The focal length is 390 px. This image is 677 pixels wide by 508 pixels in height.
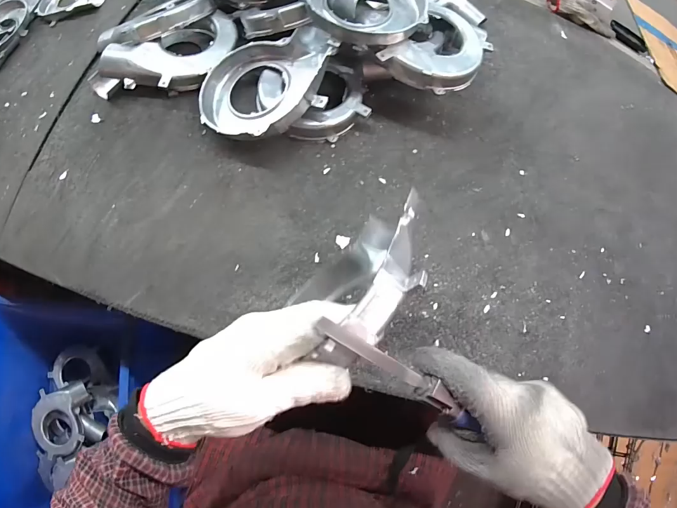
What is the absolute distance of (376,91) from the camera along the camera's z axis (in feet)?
1.711

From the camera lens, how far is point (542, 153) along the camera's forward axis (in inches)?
20.08

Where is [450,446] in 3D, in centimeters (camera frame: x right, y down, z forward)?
(8.7, 14.5, 26.3)

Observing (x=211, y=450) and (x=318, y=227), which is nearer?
(x=318, y=227)

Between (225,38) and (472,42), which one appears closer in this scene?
(472,42)

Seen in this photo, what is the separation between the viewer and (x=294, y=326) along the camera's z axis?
9.78 inches

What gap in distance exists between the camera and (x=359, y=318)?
9.99 inches

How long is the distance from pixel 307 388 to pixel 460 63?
0.414 metres

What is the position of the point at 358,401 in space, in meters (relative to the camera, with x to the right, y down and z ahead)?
(0.030, 0.209, 0.532)

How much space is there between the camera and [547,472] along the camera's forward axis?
0.703ft

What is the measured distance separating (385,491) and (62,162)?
2.104ft

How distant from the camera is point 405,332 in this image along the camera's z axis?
0.419 meters

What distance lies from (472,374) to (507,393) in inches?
1.24

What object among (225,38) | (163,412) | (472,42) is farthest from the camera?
(225,38)

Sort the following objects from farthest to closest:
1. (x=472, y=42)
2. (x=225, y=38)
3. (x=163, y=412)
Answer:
(x=225, y=38)
(x=472, y=42)
(x=163, y=412)

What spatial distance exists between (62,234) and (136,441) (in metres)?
0.326

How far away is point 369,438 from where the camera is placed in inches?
20.85

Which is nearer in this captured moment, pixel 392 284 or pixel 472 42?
pixel 392 284

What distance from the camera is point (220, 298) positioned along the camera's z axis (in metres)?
0.412

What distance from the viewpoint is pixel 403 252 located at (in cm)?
29.7

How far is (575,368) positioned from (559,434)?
0.804 feet

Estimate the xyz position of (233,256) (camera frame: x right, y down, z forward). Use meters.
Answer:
(-0.118, 0.003, 0.428)

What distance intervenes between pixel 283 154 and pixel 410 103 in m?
0.196
